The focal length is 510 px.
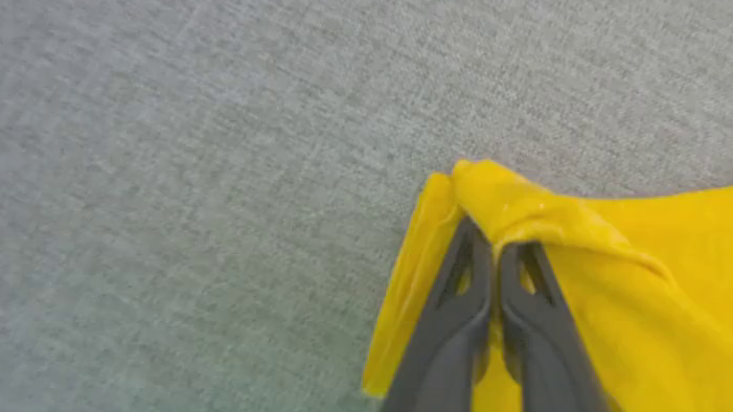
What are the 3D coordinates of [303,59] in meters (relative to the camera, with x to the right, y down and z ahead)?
(-0.013, -0.031, 0.112)

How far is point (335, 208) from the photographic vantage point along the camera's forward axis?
0.11m

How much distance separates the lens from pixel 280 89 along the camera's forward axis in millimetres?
112

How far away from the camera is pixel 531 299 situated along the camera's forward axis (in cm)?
7.7

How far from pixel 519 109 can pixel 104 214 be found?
3.40 inches

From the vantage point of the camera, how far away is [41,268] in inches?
4.34

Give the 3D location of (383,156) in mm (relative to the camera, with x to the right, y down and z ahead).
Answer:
(4, -11, 108)

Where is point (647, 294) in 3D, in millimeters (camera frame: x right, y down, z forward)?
(56, 18, 95)

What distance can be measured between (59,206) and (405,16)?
0.259 feet

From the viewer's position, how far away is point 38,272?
11.0 centimetres

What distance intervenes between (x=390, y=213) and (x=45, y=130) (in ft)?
0.23

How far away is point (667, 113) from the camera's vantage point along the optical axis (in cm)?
10.7

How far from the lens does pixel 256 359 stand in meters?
0.10

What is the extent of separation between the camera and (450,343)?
0.07m

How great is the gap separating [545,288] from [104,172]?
0.09 meters

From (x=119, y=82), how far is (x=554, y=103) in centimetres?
9.1

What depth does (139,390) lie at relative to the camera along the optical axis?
0.11 m

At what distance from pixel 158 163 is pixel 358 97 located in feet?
0.14
